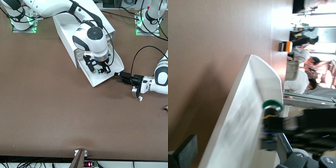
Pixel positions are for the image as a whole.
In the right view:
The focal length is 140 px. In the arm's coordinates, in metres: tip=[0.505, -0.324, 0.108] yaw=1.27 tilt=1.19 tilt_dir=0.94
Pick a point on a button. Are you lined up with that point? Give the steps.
Button: pixel (272, 105)
Spot straight below the gripper: (219, 131)
Offset right in the image ≈ 0.126 m
Offset up in the image ≈ -0.023 m, ignoring height (the point only appears above the landing spot because of the viewpoint)
Image right, in the arm's axes = (cos(yaw), sin(yaw)) = (cos(1.27), sin(1.27)) = (0.296, 0.955)
Image up, in the arm's axes = (-sin(yaw), cos(yaw)) = (-0.955, 0.296)
Move = offset right × image right + offset up × image up = 0.126 × (0.296, 0.955) + (-0.023) × (-0.955, 0.296) = (0.059, 0.114) m
New position = tip + move = (0.505, -0.324) + (0.059, 0.114) = (0.564, -0.210) m
Length of the move = √(0.059² + 0.114²) = 0.128 m
Lined up (within 0.02 m)? 0.128 ≥ 0.02, so no
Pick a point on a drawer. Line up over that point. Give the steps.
Drawer: pixel (238, 115)
Spot straight below the gripper: (219, 131)
Offset right in the image ≈ 0.080 m
Offset up in the image ≈ -0.032 m, ignoring height (the point only appears above the landing spot because of the viewpoint)
Image right, in the arm's axes = (cos(yaw), sin(yaw)) = (cos(1.27), sin(1.27)) = (0.296, 0.955)
Image up, in the arm's axes = (-sin(yaw), cos(yaw)) = (-0.955, 0.296)
Move = offset right × image right + offset up × image up = 0.080 × (0.296, 0.955) + (-0.032) × (-0.955, 0.296) = (0.054, 0.067) m
New position = tip + move = (0.505, -0.324) + (0.054, 0.067) = (0.559, -0.257) m
Length of the move = √(0.054² + 0.067²) = 0.086 m
Lined up before the move (within 0.02 m)? 0.086 ≥ 0.02, so no
